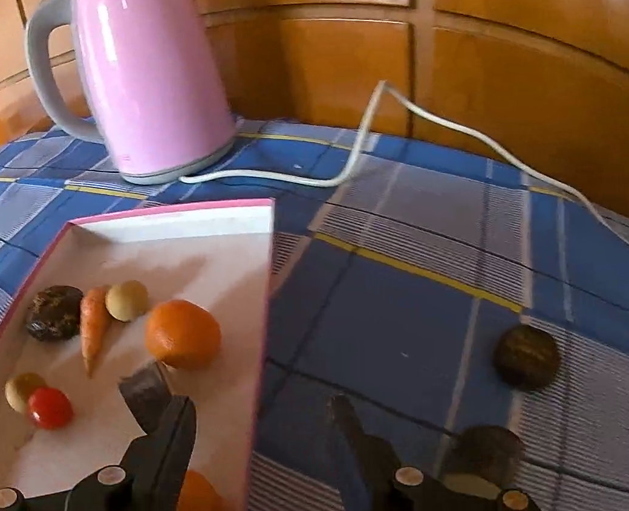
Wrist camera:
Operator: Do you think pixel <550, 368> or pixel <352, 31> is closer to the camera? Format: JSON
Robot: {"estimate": "pixel <550, 368>"}
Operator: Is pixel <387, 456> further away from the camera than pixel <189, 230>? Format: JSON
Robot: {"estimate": false}
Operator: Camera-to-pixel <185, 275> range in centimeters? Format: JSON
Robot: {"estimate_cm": 25.3}
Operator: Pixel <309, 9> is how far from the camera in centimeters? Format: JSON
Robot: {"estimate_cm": 38.3}
